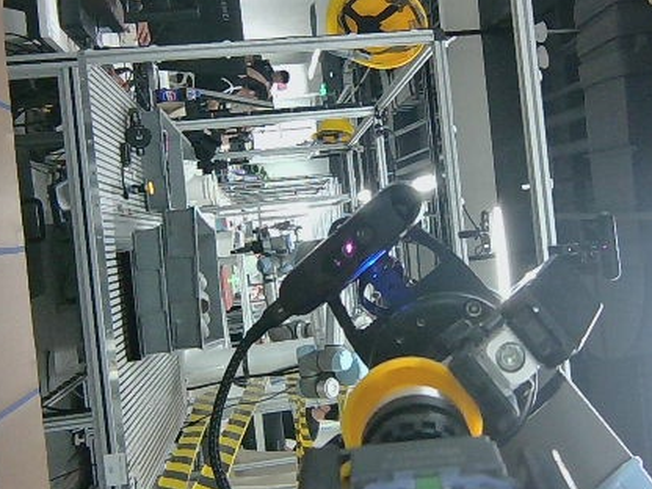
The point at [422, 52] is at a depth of 2.02 m.
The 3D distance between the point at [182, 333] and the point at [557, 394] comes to 1.70 m.
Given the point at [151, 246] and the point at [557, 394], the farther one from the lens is the point at [151, 246].
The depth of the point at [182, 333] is 2.05 m.
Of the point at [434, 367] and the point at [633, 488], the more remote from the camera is the point at [633, 488].
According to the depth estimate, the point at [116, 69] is 2.33 m from the camera.
